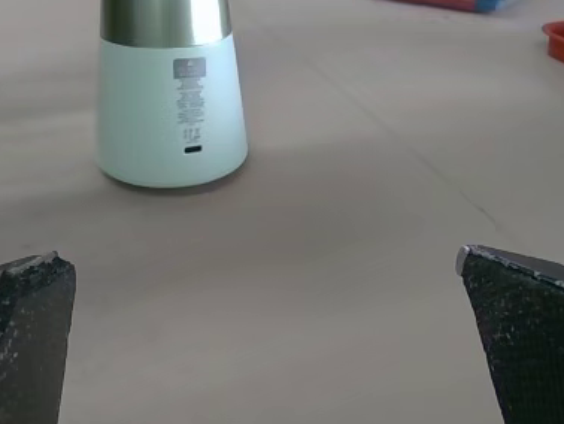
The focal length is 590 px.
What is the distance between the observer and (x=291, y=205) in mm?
287

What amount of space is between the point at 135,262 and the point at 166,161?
59 mm

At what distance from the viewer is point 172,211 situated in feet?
0.903

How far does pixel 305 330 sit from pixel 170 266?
6.3cm

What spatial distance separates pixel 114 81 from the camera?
0.891 feet

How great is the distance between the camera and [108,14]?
0.263 metres

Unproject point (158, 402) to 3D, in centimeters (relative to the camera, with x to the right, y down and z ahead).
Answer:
(-4.0, 6.2, 18.8)

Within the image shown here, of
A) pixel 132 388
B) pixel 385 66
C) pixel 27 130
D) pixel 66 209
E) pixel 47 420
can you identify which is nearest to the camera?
pixel 47 420

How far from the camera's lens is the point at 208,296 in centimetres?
23.0

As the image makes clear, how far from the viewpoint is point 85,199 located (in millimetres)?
277

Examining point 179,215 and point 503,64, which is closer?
point 179,215

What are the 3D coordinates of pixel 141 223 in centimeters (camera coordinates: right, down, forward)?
(-6.5, 0.5, 26.5)

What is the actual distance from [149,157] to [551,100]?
0.280 metres

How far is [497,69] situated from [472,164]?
6.01 inches

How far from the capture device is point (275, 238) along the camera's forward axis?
0.872 ft

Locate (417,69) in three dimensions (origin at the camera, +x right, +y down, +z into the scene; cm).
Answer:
(9.6, -10.4, 44.1)

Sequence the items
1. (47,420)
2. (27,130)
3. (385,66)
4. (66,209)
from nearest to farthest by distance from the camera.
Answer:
(47,420) → (66,209) → (27,130) → (385,66)

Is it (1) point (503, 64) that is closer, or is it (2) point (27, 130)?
(2) point (27, 130)

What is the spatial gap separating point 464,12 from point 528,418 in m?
0.541

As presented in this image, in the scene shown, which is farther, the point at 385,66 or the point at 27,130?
the point at 385,66

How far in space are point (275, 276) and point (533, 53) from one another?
347mm

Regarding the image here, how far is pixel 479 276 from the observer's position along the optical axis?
0.098 meters

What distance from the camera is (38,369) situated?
74mm
